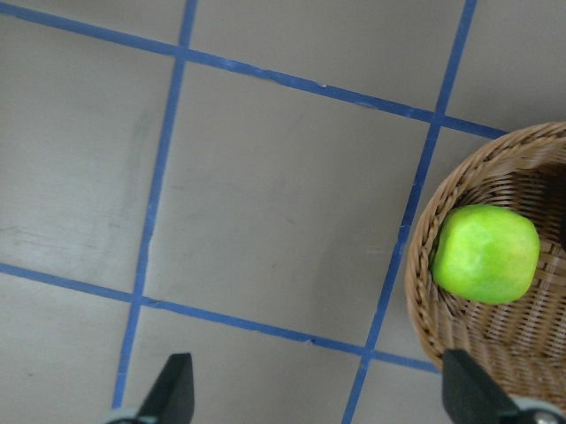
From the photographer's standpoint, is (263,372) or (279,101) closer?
(279,101)

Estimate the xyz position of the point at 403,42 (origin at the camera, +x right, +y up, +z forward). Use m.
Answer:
(0.104, 0.148, 0.360)

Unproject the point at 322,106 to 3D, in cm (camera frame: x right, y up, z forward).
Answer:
(3.4, 9.5, 37.0)

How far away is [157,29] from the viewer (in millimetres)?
360

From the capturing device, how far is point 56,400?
429 millimetres

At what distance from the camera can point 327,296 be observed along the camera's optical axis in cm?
40.4

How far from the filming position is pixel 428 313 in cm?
33.1

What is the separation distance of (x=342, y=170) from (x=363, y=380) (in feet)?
0.71

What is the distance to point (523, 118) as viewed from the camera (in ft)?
1.22

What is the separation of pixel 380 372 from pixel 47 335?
13.39 inches

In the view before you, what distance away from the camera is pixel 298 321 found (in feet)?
1.34

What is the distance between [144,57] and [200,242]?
174mm

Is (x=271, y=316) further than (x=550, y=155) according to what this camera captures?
Yes

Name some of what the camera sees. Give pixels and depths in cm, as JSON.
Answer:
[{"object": "green apple", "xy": [486, 253], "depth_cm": 31.8}]

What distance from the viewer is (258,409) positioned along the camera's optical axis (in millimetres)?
428

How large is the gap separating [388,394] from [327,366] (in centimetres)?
7.1

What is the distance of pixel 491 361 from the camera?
1.247ft

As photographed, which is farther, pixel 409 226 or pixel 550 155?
pixel 409 226
